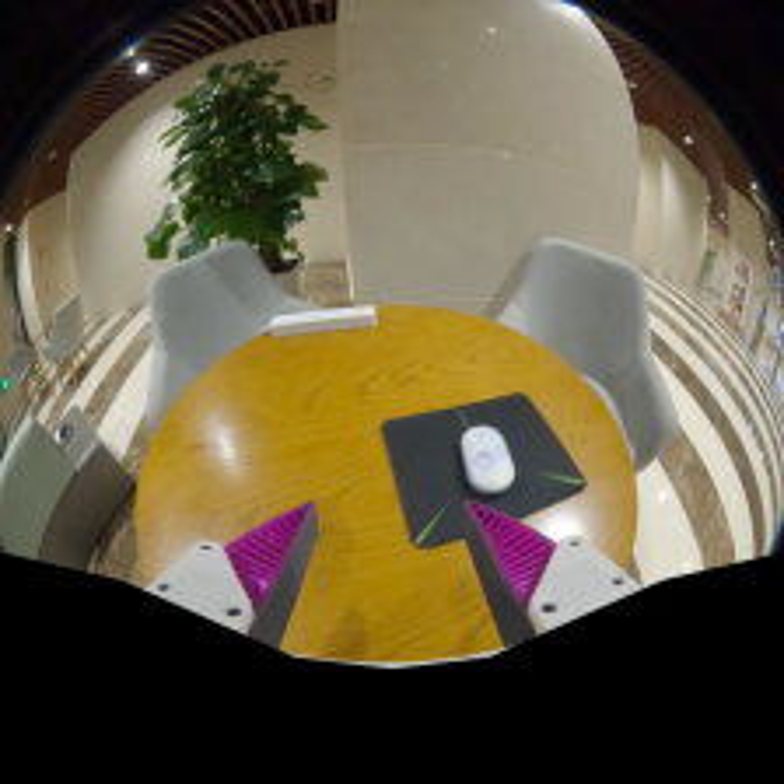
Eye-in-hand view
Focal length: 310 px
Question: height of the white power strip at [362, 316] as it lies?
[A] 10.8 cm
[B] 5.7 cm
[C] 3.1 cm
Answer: C

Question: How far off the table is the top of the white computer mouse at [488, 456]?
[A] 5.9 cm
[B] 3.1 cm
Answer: B

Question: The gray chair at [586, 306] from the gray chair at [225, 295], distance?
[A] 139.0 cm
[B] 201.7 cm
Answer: A

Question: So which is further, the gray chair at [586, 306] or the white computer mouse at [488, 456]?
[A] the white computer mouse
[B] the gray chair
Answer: B

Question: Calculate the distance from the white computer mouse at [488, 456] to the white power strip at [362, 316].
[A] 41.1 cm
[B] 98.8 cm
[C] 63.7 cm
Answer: A

